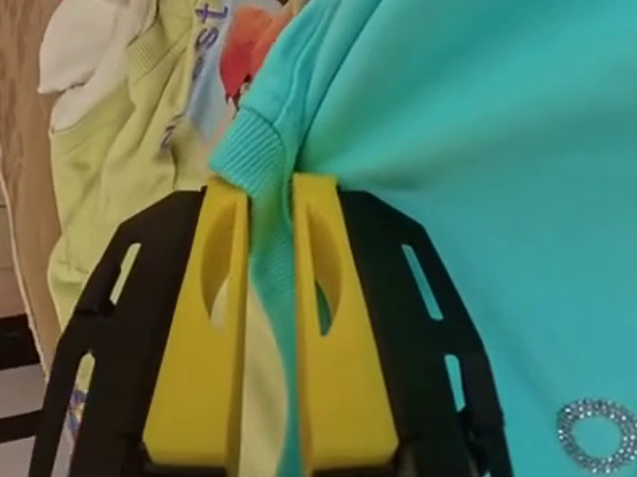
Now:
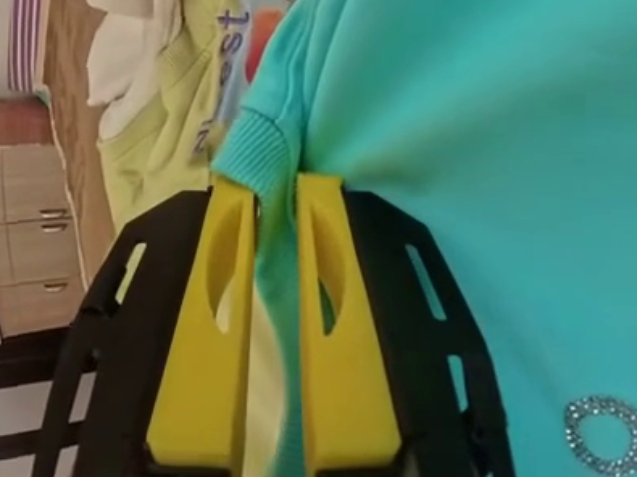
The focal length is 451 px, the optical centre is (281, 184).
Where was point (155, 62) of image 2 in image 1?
[124, 51]
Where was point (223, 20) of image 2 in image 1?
[201, 13]
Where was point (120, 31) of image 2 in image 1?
[82, 16]
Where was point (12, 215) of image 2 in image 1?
out of view
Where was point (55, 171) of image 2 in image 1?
out of view
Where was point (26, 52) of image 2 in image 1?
out of view
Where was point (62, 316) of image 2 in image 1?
out of view
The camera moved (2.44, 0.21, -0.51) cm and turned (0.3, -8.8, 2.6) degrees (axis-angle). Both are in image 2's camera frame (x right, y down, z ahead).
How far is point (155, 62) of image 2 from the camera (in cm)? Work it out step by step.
In image 1: (124, 51)
Lens distortion: too large to triangulate
Depth ≈ 29.8 cm
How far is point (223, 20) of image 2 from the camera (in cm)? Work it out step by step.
In image 1: (201, 13)
Lens distortion: too large to triangulate
Depth ≈ 28.1 cm
